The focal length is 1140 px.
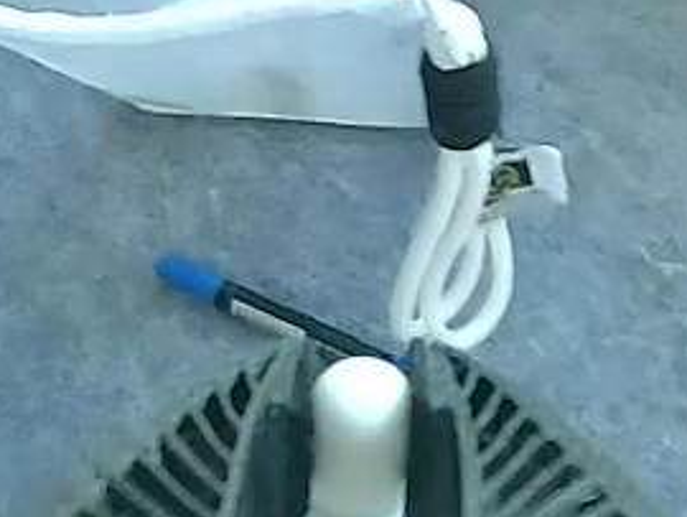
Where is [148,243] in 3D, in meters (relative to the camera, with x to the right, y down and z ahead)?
(-0.067, -0.006, 0.406)

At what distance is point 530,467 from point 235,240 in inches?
11.71

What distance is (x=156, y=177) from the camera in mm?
416

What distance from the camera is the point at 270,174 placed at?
0.410 metres

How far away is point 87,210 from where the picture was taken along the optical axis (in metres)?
0.414

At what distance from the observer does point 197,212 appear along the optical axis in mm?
408

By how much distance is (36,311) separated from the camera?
40.1cm

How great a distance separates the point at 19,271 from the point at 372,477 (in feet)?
0.986

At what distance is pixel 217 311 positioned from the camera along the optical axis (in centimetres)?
39.2

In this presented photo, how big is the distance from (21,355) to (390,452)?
0.288 meters

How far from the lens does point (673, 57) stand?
40.8 centimetres

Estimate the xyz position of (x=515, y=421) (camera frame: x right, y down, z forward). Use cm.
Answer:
(1.7, 1.6, 11.5)

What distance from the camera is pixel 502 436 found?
114 millimetres

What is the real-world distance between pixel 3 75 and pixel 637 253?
245 millimetres
